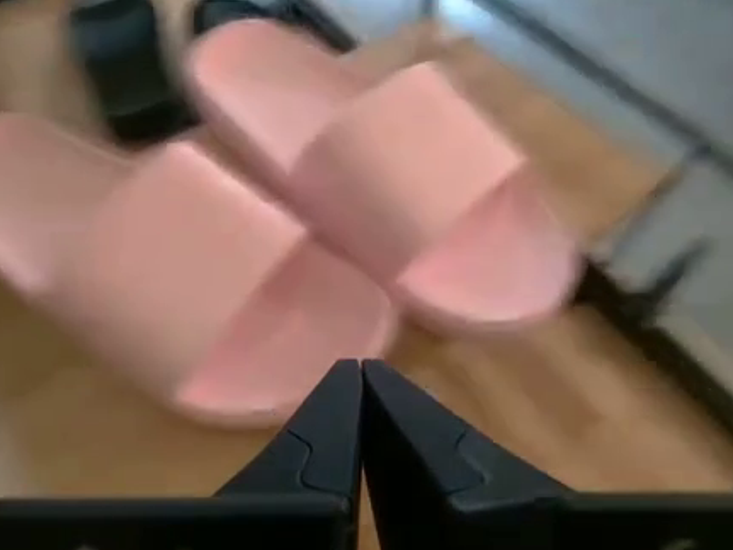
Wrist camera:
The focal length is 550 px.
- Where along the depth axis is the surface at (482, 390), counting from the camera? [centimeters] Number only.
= 41
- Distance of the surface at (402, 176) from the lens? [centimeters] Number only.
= 25
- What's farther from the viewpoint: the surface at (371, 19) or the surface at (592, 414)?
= surface at (371, 19)
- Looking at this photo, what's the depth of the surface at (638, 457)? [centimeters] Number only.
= 39
